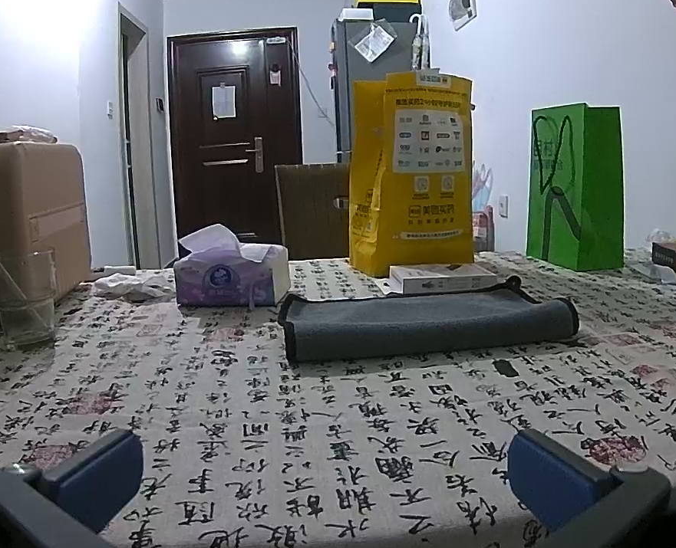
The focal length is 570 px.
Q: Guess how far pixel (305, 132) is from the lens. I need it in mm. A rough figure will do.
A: 4933
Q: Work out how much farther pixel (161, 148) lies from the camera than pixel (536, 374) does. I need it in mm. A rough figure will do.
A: 4305
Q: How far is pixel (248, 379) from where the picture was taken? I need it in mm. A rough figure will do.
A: 486
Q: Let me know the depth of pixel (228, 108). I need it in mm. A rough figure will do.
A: 4870
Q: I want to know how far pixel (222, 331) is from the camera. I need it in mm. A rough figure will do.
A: 619
